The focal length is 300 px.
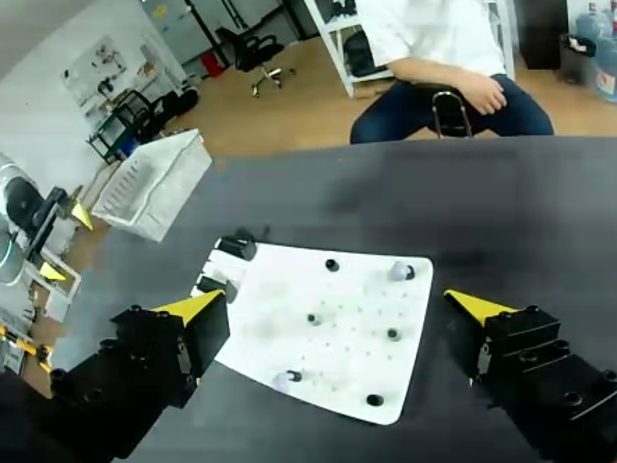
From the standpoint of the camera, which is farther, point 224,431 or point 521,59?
point 521,59

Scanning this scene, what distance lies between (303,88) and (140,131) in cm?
204.0

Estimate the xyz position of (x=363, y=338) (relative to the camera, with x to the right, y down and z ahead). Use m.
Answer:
(0.047, 0.097, 0.252)

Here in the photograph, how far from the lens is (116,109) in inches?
116.82

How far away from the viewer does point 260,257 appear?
1.211ft

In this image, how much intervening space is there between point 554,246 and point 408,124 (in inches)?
28.04

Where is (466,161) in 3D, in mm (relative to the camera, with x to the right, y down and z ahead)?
(189, -82, 311)

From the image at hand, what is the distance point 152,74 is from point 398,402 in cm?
508.8

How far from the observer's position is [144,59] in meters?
3.571

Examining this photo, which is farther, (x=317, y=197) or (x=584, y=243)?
(x=317, y=197)

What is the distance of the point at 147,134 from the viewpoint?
3.011 m

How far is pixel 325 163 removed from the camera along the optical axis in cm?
43.0

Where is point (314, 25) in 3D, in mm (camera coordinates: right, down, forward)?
(10, -2714, 3243)

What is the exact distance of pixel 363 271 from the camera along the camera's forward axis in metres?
0.292

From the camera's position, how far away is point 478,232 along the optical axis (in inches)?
10.17

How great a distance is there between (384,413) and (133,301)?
17.94 inches

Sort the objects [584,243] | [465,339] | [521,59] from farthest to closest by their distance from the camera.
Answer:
[521,59], [584,243], [465,339]

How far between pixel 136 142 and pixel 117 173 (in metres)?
2.922

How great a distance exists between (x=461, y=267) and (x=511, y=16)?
204.7cm

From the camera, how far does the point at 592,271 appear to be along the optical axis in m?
0.172

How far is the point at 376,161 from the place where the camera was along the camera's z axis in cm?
38.4

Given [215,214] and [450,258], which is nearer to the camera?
[450,258]

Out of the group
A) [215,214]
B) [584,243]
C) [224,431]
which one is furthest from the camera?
[215,214]
